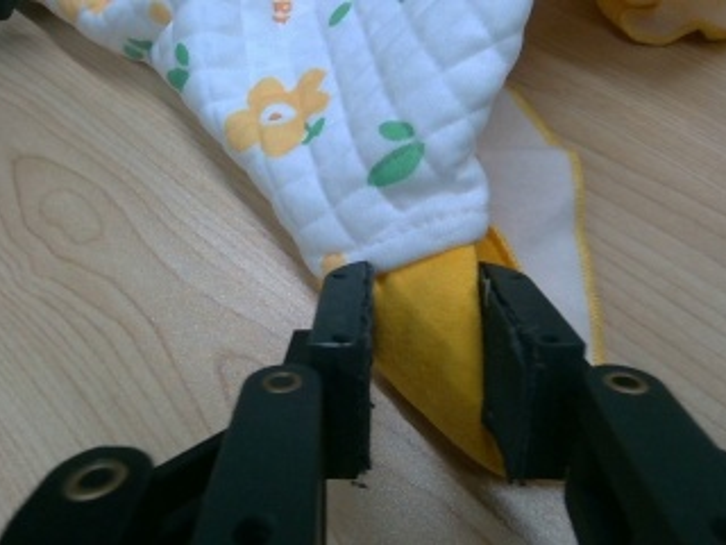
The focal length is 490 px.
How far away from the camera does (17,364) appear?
0.402 ft

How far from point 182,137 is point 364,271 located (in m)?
0.10

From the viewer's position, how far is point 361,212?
9.6 centimetres

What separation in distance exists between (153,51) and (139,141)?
3.0cm

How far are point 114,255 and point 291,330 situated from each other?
0.181 feet

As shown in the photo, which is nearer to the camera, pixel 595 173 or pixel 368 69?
pixel 368 69

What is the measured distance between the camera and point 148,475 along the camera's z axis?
5.8 centimetres

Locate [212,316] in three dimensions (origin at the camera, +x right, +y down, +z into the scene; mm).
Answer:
(-38, 11, 127)

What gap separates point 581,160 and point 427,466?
101mm

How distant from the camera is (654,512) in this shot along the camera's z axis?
0.05 m

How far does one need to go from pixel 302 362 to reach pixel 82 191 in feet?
0.35

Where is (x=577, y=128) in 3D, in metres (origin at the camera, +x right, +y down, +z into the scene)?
(0.068, -0.046, 0.154)

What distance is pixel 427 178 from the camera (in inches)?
3.57

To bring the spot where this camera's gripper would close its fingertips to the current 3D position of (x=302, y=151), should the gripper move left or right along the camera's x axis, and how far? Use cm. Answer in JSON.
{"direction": "left", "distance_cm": 2.5}

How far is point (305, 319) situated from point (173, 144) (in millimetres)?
75

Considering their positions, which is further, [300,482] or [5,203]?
[5,203]

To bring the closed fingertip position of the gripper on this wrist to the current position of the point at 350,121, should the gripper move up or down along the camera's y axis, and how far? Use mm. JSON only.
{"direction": "up", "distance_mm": 36}

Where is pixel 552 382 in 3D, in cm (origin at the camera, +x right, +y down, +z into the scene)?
(2.7, 1.6, 7.0)

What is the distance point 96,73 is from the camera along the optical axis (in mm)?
174

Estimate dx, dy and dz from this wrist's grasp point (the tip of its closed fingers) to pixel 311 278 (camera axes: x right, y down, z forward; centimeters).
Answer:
(-2.6, -0.5, 1.9)

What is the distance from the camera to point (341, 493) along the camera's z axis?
105 mm

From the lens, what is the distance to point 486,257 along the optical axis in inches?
4.18

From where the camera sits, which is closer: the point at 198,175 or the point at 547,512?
the point at 547,512

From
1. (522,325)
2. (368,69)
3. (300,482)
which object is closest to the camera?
(300,482)

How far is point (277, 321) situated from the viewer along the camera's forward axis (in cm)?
12.5

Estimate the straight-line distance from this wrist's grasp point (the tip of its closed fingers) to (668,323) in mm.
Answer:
64

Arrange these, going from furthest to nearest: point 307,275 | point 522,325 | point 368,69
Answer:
point 307,275 → point 368,69 → point 522,325
